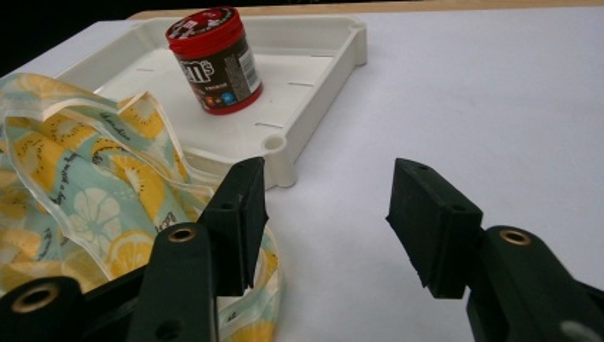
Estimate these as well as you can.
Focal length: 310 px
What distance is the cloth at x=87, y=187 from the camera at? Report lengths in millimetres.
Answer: 164 mm
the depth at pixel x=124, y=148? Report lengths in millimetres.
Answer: 189 mm
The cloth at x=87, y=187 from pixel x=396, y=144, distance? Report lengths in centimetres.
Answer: 19.6 cm
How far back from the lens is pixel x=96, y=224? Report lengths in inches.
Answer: 6.3 in
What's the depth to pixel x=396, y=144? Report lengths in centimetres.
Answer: 22.5 cm
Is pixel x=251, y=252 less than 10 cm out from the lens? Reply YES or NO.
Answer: YES
